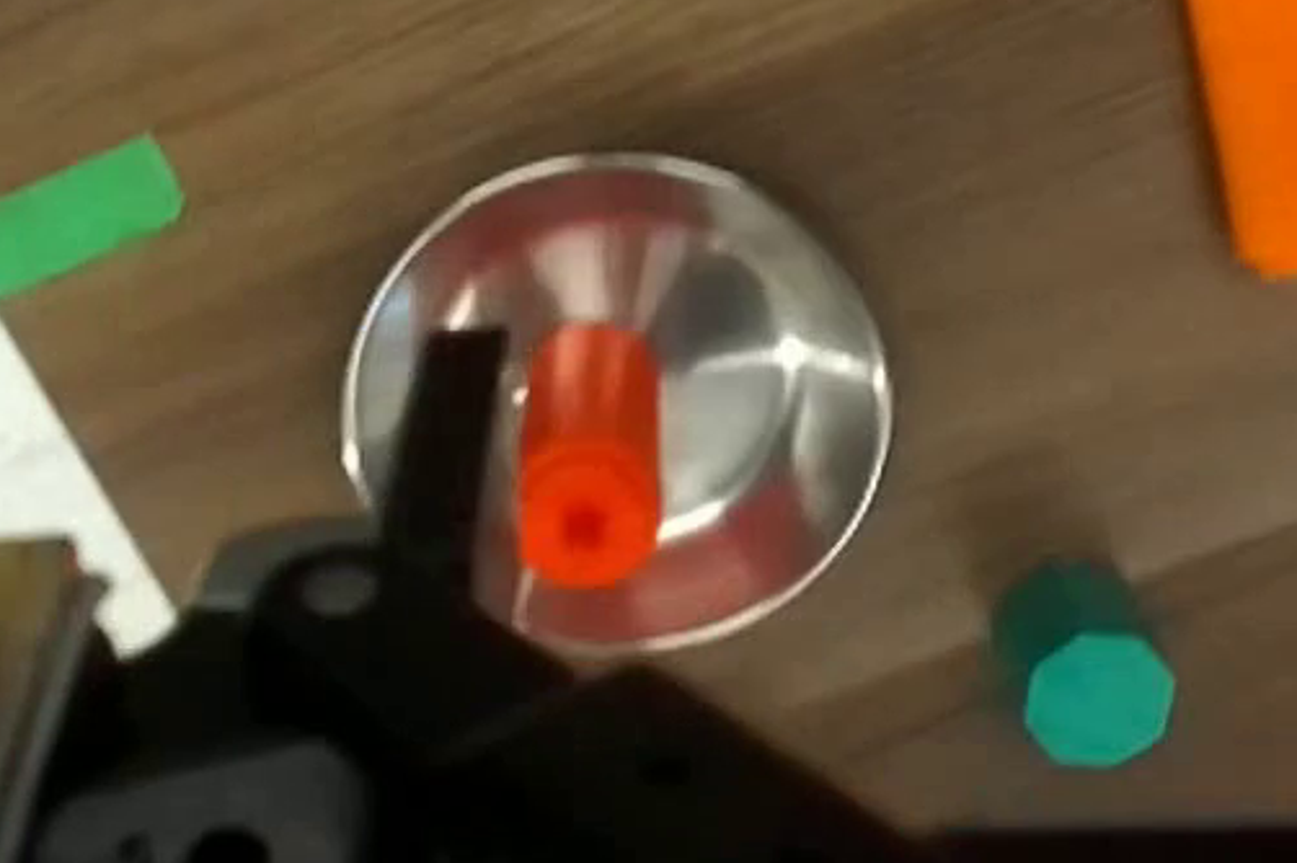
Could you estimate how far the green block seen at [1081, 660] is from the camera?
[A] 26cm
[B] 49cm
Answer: [B]
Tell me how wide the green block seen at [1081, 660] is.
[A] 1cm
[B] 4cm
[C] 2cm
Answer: [B]
